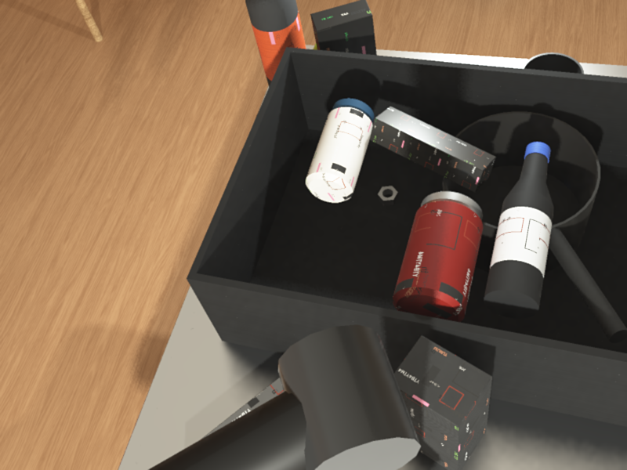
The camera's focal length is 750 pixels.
Q: Checking: how far is the bottle at 522,240 from my camera right now?
[1] 7932 millimetres [2] 1783 millimetres [3] 3760 millimetres [4] 845 millimetres
A: [4]
Q: Give the depth of the nut at 388,200 relative to the camera.
[1] 11100 millimetres [2] 1106 millimetres [3] 5146 millimetres [4] 2385 millimetres
A: [2]
Q: what depth is point 52,100 at
[1] 2402 millimetres [2] 1113 millimetres
A: [1]
Q: From where this photo was taken, how far away is point 554,218?
[1] 1057 millimetres [2] 510 millimetres
A: [1]
Q: Depth ordering question: the box at 433,149 in front of point 306,34 relative to the camera?
[1] Yes [2] No
A: [1]
Q: I want to know how far point 534,143 is from the camera.
[1] 3285 millimetres [2] 943 millimetres [3] 2167 millimetres [4] 1430 millimetres
A: [2]
Q: Estimate depth: point 410,208.
[1] 1108 millimetres [2] 1820 millimetres [3] 411 millimetres [4] 674 millimetres
A: [1]
